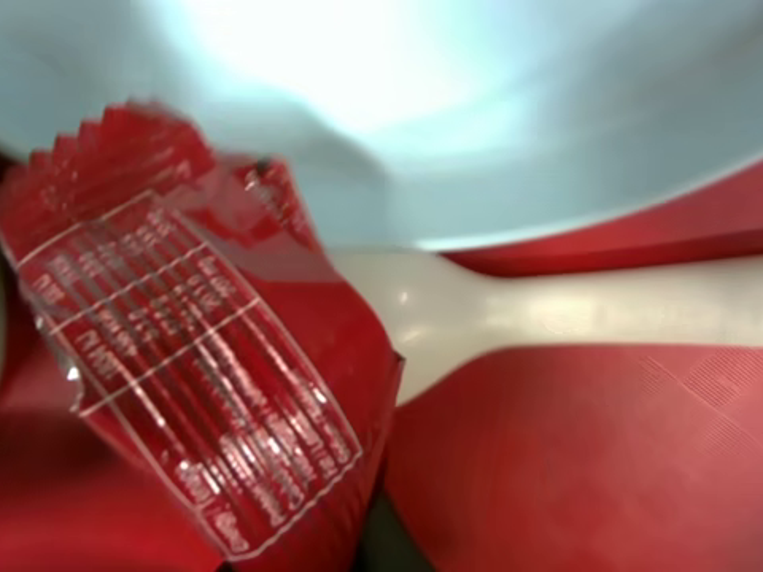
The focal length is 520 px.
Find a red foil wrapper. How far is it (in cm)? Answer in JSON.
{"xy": [215, 336], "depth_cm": 5.5}
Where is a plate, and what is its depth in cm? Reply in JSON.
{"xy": [480, 121], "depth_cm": 7.9}
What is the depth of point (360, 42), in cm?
7.6
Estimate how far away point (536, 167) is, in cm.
7.4
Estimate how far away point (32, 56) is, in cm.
6.9
